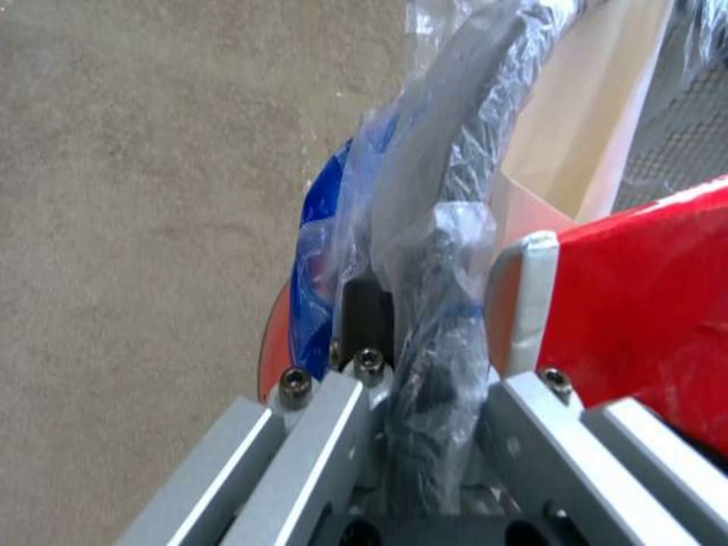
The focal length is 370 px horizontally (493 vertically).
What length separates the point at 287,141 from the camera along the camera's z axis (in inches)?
23.13

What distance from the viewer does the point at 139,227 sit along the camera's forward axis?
1.472 ft

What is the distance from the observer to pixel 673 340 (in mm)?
109

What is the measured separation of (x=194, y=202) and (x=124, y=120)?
117 mm

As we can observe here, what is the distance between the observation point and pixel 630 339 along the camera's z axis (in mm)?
113

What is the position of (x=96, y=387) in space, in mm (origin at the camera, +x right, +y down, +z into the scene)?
(-280, 93, 388)

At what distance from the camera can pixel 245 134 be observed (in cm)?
55.4

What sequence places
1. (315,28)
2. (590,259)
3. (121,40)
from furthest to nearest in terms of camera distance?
(315,28)
(121,40)
(590,259)

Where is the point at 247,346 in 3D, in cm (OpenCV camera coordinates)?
(-14.5, 7.2, 46.9)

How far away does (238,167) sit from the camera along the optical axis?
20.95 inches

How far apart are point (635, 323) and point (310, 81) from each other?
2.034 ft

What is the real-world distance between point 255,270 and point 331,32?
405mm

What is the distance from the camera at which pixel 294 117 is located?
1.997 ft

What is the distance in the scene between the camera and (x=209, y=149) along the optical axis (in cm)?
52.1

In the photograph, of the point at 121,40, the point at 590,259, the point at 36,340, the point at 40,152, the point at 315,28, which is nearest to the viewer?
the point at 590,259

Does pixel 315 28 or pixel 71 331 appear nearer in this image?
pixel 71 331

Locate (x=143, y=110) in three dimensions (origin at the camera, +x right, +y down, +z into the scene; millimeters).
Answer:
(-292, -160, 495)

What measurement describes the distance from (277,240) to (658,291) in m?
0.47

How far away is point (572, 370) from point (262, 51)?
0.63 meters

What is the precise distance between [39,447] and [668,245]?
49.3 cm

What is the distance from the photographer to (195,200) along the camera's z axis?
48.9 cm

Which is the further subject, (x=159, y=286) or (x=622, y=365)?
(x=159, y=286)
